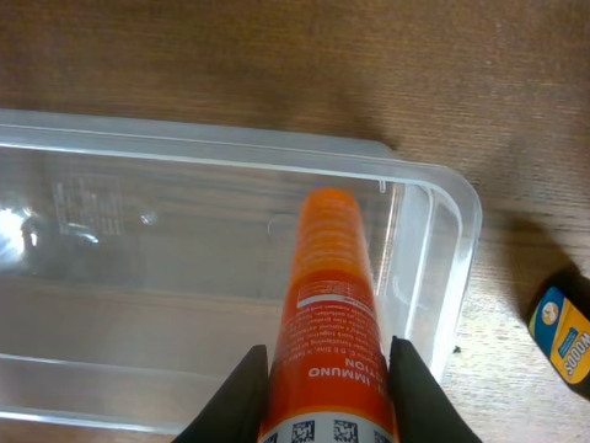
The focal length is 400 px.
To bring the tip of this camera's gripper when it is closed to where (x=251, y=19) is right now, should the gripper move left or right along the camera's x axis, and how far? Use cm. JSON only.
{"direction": "left", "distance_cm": 2.6}

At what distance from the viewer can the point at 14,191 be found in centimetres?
25.5

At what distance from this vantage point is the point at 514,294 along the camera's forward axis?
25.4cm

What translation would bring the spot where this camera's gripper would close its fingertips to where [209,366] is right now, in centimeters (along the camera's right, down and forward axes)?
(-6.6, 7.2, 20.1)

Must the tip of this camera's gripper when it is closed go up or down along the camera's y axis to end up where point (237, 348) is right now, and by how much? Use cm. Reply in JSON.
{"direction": "down", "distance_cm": 5.7}

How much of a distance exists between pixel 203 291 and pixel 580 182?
0.797 ft

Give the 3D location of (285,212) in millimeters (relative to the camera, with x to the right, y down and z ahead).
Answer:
(-5, -6, 246)

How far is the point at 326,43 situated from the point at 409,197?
9.5 centimetres

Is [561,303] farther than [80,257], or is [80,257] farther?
[80,257]

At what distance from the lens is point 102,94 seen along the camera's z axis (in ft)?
0.75

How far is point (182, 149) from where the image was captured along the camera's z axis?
0.443 feet

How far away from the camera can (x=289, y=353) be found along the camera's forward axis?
8.3 centimetres

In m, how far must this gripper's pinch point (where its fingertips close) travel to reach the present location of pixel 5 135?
0.13

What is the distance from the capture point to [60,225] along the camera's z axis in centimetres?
26.1

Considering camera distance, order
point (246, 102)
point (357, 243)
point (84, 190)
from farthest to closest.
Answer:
1. point (84, 190)
2. point (246, 102)
3. point (357, 243)

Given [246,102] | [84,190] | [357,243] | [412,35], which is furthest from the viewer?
[84,190]

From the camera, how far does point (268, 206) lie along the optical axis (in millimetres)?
245

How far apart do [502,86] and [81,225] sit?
0.26m

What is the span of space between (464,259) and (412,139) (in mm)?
102

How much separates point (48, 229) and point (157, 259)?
0.07 m

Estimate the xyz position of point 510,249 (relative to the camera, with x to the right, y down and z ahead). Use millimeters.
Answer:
(135, 17, 242)

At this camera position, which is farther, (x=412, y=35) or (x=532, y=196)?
(x=532, y=196)

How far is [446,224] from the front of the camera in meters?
0.15

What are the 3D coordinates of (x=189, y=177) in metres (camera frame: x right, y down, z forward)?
(-0.063, -0.026, 0.243)

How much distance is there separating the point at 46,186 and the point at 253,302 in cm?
14.9

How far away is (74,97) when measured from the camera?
0.757ft

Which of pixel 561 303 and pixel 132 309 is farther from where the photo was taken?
pixel 132 309
